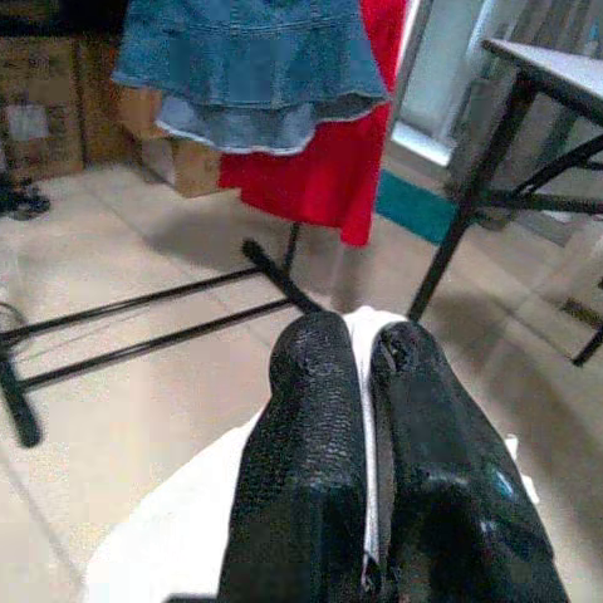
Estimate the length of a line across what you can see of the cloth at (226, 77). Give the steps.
True size ≈ 42.4 cm
Opposite edges: (113, 77), (380, 77)
Size in the image = 380 - 113 = 267 px
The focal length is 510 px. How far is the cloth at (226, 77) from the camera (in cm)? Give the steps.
Distance = focal length * true size / size in the image = 510 * 42.4 / 267 = 81.0 cm
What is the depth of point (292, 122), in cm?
86.0
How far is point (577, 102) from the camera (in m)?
0.601
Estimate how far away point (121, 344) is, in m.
1.004
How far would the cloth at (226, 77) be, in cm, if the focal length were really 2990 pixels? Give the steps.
Distance = focal length * true size / size in the image = 2990 * 42.4 / 267 = 474.8 cm
